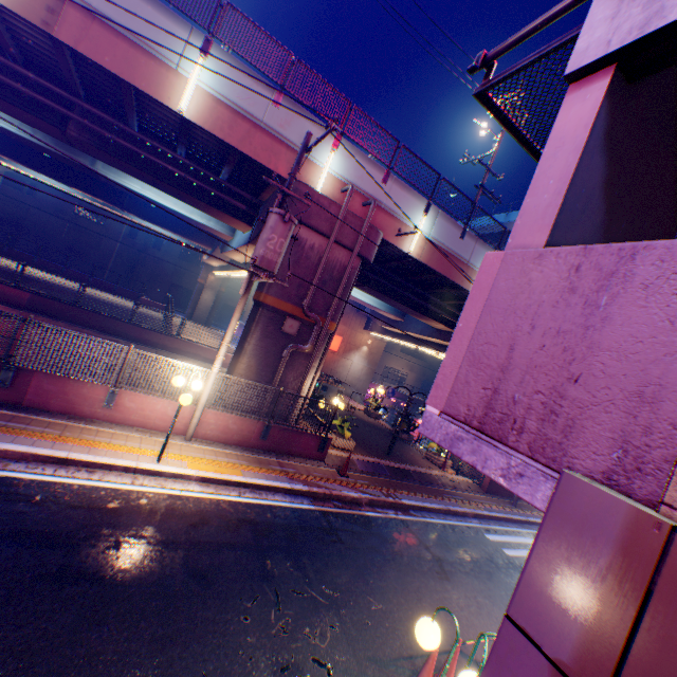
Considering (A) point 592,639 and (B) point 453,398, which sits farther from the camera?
(B) point 453,398

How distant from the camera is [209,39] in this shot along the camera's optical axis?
1070cm

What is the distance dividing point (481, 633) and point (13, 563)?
633cm

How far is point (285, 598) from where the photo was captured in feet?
20.3

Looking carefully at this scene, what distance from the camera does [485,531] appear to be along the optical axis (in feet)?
42.3

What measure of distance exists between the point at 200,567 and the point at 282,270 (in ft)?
29.8

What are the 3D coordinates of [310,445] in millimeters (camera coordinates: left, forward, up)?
(1027, 12398, -3933)

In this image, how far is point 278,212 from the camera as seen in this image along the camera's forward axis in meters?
9.08

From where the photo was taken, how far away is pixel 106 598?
4.93 metres

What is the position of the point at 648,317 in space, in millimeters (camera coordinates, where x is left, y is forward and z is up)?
(-1230, 1341, 82)

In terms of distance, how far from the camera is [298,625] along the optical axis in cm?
573

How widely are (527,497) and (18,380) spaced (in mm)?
11179

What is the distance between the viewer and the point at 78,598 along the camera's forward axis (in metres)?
4.78

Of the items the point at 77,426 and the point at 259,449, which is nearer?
the point at 77,426

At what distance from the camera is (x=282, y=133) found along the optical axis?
1216 cm

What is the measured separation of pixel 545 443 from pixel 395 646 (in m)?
6.82

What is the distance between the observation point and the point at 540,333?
1.69 meters

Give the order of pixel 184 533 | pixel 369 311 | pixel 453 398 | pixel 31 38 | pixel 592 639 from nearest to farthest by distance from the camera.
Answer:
1. pixel 592 639
2. pixel 453 398
3. pixel 184 533
4. pixel 31 38
5. pixel 369 311

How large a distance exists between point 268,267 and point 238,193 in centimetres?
756

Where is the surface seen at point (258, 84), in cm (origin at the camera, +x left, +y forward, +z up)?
(272, 1155, 868)

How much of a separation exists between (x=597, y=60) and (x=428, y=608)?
931cm

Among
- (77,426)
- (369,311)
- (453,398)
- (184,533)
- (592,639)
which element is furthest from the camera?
(369,311)

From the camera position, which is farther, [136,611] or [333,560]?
[333,560]
